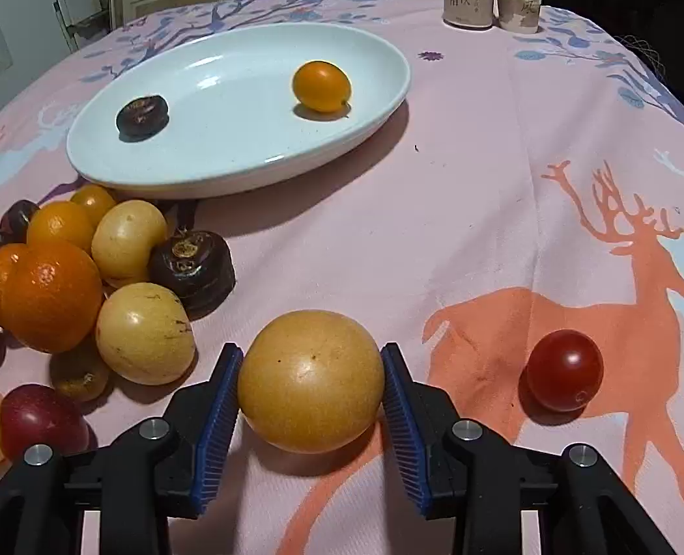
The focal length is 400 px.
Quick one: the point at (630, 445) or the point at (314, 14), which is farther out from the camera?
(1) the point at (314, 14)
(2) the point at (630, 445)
(1) the point at (314, 14)
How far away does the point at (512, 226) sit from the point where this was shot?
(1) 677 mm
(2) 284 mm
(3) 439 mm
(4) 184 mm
(4) 184 mm
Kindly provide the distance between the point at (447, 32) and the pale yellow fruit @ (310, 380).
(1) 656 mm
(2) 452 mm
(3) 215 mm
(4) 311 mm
(2) 452 mm
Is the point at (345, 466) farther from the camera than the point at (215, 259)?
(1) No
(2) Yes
(1) No
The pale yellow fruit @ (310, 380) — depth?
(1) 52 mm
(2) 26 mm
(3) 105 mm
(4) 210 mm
(3) 105 mm
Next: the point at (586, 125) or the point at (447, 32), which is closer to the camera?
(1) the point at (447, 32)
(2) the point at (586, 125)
(2) the point at (586, 125)
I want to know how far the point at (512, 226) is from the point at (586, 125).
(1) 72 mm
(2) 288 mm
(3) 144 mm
(3) 144 mm
